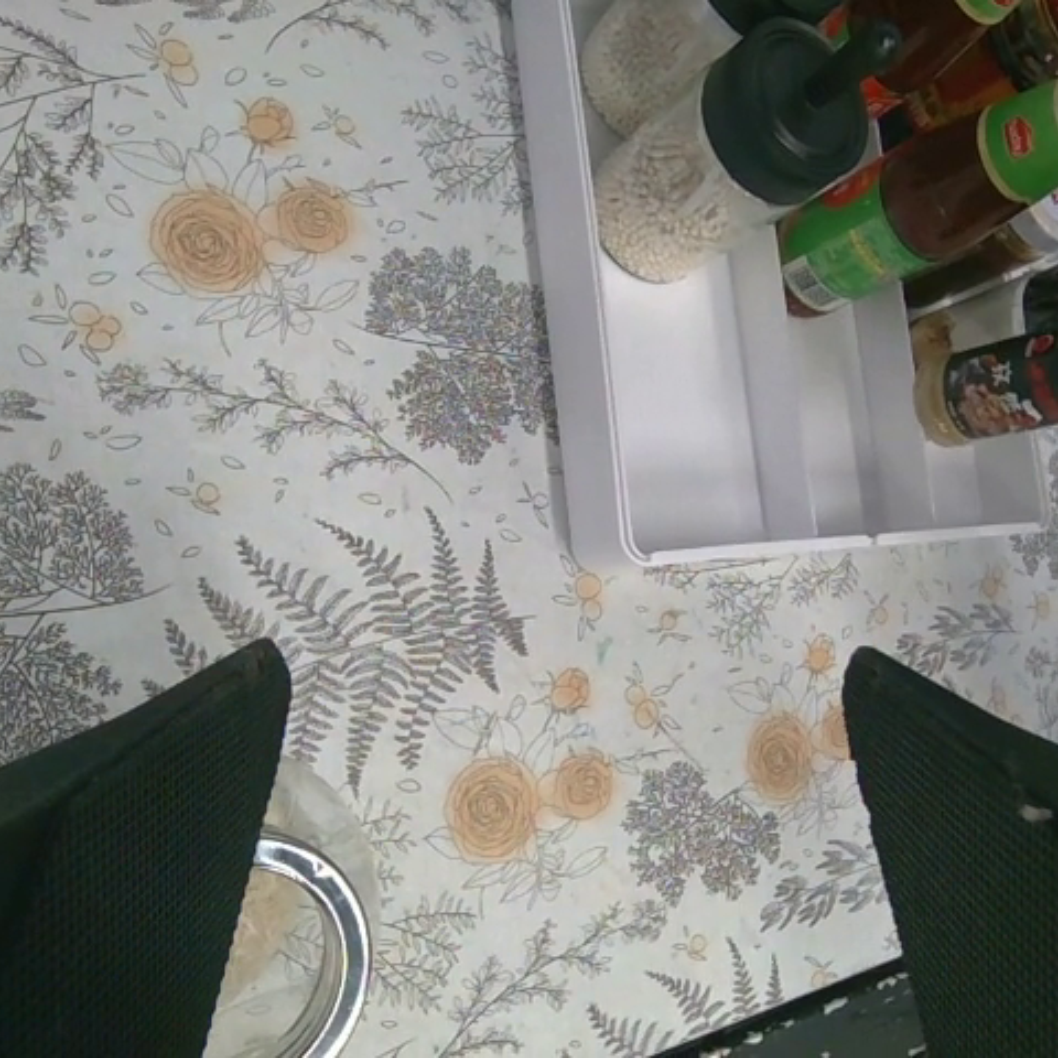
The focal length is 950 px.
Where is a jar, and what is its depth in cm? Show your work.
Pixel: (743, 148)
Endpoints: (689, 88), (787, 210)
Size in pixels = sqrt((787 - 689)**2 + (210 - 88)**2) = 156 px
Physical size ~ 5.8 cm
Depth = focal length * physical size / size in pixels = 950 * 5.8 / 156 = 35.3 cm
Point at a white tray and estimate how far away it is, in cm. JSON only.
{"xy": [750, 452], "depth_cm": 45.2}
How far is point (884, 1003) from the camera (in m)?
0.46
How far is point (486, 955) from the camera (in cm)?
36.1
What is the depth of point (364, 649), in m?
0.35
